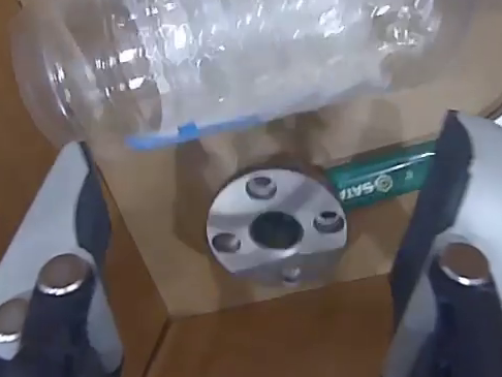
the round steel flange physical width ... 0.06 m
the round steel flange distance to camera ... 0.20 m
